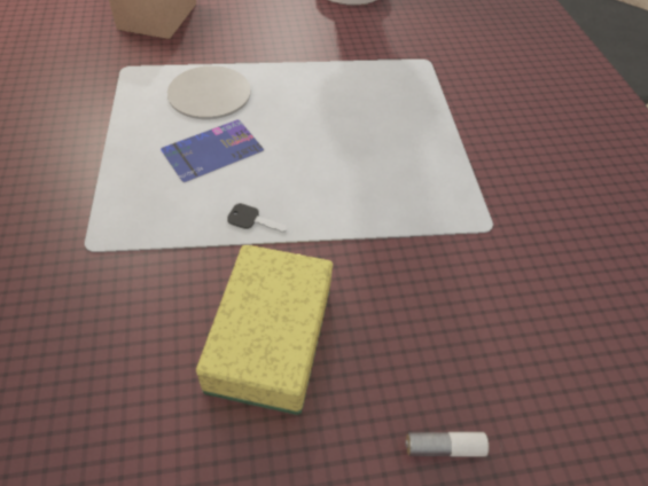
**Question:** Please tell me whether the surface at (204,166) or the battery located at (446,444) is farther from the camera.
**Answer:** surface at (204,166)

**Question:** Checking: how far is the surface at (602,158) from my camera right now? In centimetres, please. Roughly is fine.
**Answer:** 54

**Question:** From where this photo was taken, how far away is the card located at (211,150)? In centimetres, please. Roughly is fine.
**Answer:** 52

